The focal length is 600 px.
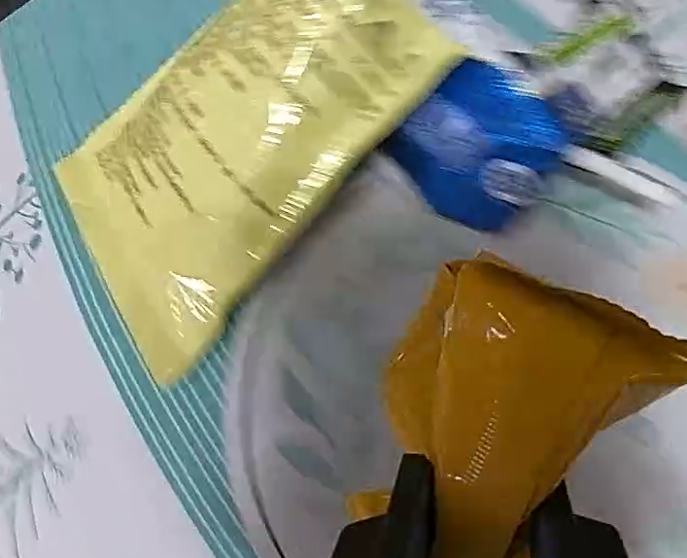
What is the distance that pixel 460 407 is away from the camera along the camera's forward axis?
0.352 ft

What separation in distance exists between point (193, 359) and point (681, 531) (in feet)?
0.491

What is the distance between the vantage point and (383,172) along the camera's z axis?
0.193 m

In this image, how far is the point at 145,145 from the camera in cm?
18.9

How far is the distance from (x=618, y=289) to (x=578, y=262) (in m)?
0.015

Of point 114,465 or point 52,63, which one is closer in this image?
point 114,465

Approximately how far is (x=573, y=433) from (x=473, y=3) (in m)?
0.195

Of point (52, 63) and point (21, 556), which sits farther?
point (52, 63)

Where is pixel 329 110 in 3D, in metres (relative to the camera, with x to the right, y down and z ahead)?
(-0.005, -0.046, 0.160)

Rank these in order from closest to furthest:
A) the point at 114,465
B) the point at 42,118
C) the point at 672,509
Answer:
the point at 672,509, the point at 114,465, the point at 42,118

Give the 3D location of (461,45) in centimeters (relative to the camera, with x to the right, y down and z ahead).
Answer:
(3.0, -6.5, 15.6)

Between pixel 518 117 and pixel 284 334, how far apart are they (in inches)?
3.56

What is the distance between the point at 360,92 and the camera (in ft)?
0.520

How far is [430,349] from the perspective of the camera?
0.396 feet

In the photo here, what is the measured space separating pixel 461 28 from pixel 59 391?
0.164m

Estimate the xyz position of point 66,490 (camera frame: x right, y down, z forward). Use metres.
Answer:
(-0.089, 0.062, 0.164)

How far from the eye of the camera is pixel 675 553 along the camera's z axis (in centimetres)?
13.5

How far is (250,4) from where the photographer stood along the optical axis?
166 mm

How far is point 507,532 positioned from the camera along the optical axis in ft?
0.318

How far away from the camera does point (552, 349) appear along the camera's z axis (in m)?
0.105

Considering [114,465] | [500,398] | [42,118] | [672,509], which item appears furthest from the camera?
[42,118]

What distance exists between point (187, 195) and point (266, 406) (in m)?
0.066

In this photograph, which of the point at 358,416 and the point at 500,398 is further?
the point at 358,416
